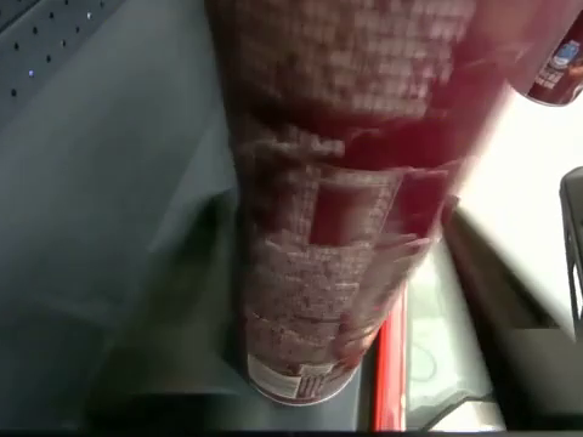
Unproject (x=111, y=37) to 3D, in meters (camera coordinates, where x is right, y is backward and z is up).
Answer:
(-0.186, -0.422, 0.187)

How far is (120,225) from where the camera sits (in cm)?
26.4

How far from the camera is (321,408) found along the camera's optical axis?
0.637ft

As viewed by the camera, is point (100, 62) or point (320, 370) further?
point (100, 62)

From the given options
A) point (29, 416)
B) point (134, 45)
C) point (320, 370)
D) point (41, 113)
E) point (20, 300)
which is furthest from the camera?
point (134, 45)

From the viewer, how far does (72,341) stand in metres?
0.21

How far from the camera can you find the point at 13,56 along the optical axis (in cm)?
32.8

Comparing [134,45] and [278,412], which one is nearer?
[278,412]

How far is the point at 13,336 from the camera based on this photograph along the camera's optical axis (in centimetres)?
21.5

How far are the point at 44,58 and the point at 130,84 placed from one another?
75 millimetres

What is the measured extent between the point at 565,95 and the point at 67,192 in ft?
1.28

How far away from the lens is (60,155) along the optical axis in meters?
0.31

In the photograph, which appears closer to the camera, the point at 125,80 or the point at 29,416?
the point at 29,416

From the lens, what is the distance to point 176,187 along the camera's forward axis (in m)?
0.28

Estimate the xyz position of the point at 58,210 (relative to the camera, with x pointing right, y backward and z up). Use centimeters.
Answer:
(-15.5, -27.1, 0.5)

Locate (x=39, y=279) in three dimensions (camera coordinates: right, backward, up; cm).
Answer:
(-14.7, -23.7, -3.6)

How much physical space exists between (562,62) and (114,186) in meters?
0.35

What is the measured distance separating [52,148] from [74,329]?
16.1 centimetres

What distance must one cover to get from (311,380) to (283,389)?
0.02m

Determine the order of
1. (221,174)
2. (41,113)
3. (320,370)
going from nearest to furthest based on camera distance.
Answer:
(320,370) → (221,174) → (41,113)

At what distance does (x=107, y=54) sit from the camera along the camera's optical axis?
0.40m

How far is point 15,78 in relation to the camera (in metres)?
0.33

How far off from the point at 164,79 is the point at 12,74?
116mm
